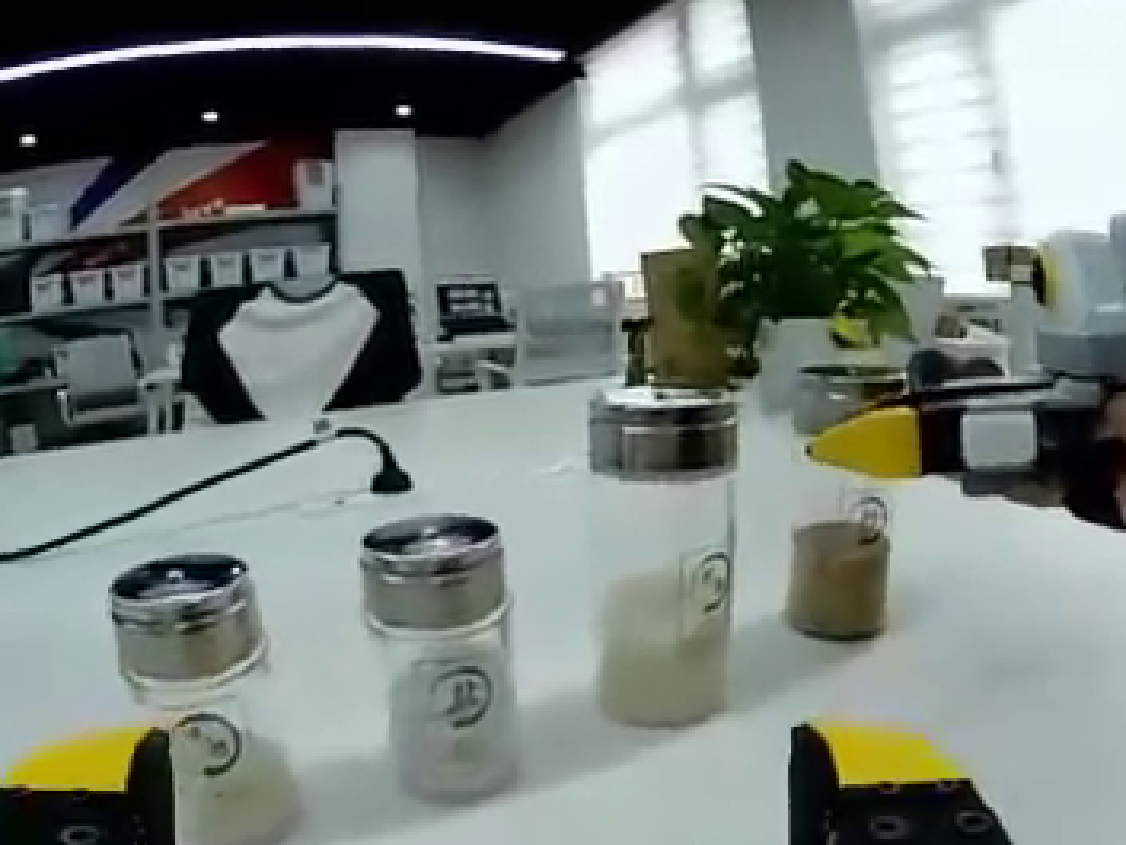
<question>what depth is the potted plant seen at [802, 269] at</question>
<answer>85.1 centimeters</answer>
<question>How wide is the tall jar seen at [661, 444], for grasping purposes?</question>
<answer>5.0 centimeters</answer>
